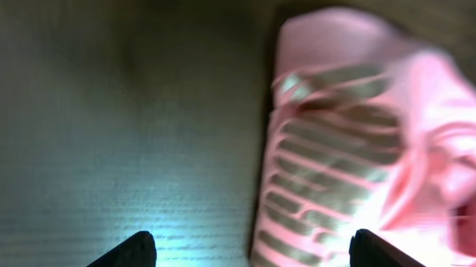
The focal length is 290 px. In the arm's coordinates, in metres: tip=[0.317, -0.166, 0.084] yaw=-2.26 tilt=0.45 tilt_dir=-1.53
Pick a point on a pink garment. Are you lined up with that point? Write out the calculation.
Pink garment: pixel (399, 159)
Spot straight below the gripper: (201, 172)
Gap right in the picture ≈ 0.102 m
Gap up in the picture ≈ 0.014 m
Picture right, in the arm's axes = (cos(yaw), sin(yaw)) = (cos(-2.26), sin(-2.26)) = (-0.636, -0.772)
Picture up, in the arm's axes = (-sin(yaw), cos(yaw)) = (0.772, -0.636)
Move = gap right * picture right + gap up * picture up = 0.102 * (-0.636, -0.772) + 0.014 * (0.772, -0.636) = (-0.054, -0.088) m
New position = tip + move = (0.317, -0.166) + (-0.054, -0.088) = (0.263, -0.254) m
Length of the move = sqrt((-0.054)^2 + (-0.088)^2) = 0.103 m
Lined up (within 0.02 m)? 0.103 >= 0.02, so no
